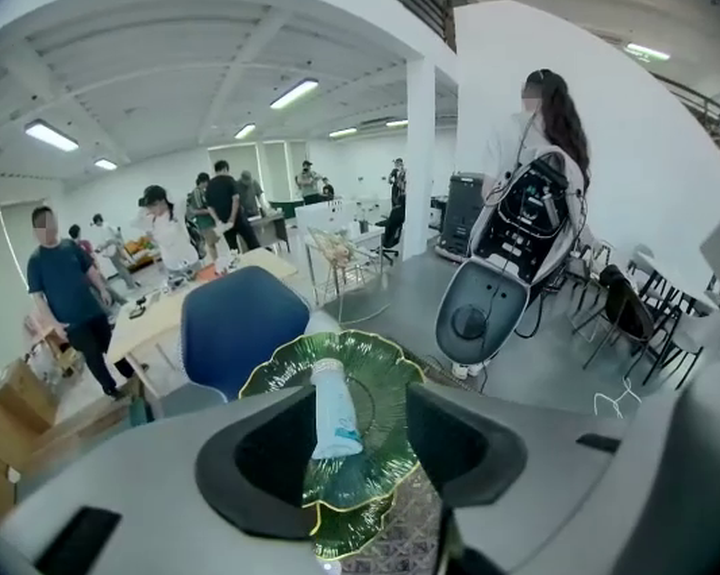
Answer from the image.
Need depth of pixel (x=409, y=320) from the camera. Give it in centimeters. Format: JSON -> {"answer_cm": 162.7}
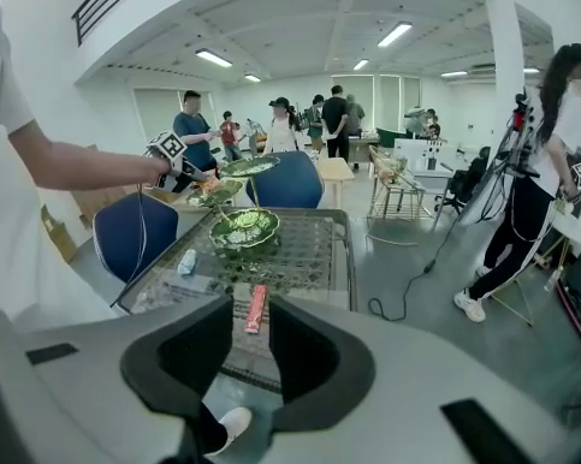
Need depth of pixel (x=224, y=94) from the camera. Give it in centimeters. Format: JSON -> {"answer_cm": 540.9}
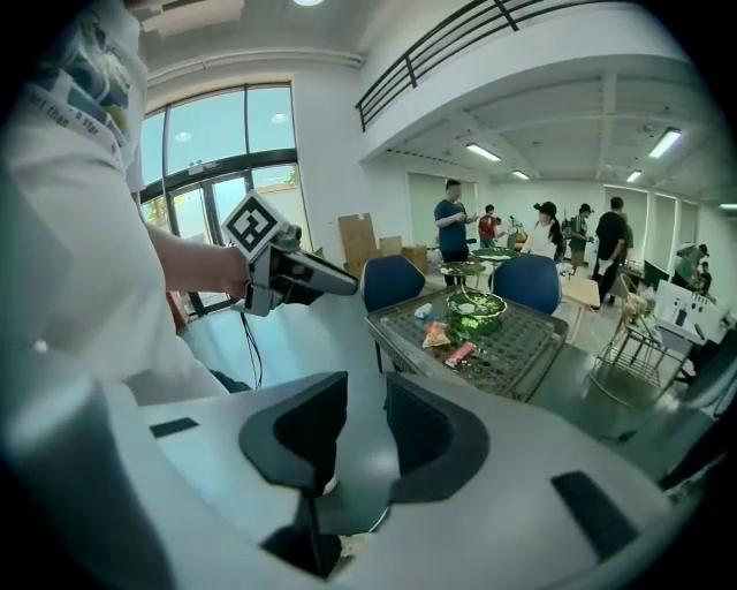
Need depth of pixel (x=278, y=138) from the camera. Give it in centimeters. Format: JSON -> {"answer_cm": 259.1}
